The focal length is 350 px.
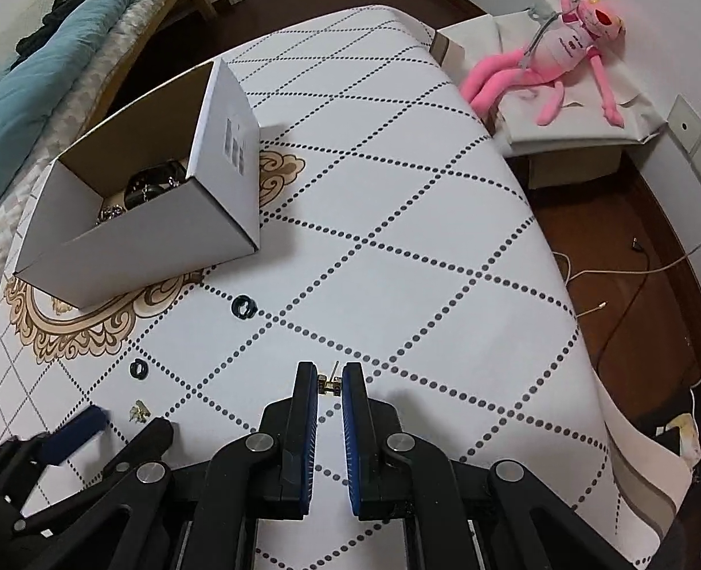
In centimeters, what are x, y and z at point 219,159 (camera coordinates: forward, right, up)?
(16.2, -6.6, 6.4)

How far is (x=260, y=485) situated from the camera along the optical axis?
6.7 cm

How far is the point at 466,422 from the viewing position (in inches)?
5.46

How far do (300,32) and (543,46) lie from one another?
0.480 metres

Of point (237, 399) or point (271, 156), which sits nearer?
point (237, 399)

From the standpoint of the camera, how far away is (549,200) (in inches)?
24.39

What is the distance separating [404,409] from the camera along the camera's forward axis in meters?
0.148

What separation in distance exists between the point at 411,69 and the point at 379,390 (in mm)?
229

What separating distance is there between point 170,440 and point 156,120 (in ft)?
0.719

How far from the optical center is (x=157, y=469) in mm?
62

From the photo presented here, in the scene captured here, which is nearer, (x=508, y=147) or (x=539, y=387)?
(x=539, y=387)

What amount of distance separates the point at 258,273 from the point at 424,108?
15.3cm

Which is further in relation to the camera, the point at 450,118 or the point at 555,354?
the point at 450,118

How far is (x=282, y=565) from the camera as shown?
127 millimetres

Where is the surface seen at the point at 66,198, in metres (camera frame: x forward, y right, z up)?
(0.218, -0.237, 0.073)

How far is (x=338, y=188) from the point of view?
7.97 inches

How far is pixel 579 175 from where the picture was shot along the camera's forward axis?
529 mm
